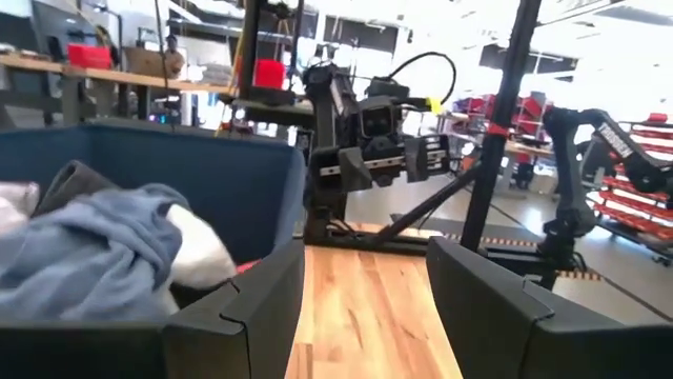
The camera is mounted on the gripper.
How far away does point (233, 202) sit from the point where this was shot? 0.452m
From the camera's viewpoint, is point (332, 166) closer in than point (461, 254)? no
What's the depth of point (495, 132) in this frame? 0.735m
